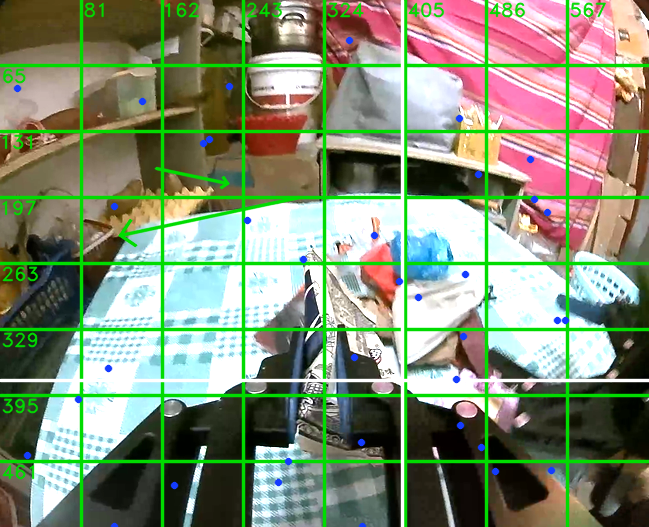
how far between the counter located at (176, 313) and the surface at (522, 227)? about 134.8 cm
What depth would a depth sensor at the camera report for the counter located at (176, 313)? about 27.2 cm
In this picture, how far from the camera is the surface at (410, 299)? about 23.2 cm
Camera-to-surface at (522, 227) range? about 103.3 cm
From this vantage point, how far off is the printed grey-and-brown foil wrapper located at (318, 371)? about 10.2 cm
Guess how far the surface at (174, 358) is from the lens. about 22.2 cm
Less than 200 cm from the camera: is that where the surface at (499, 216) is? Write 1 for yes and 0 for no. 1
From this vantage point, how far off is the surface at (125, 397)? about 17.5 cm
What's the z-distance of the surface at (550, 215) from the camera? about 114.4 cm
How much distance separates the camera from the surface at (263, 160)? about 74.6 cm
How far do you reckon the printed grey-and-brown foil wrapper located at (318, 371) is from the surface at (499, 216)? about 106.3 cm
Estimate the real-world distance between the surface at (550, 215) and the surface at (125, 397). about 179.4 cm
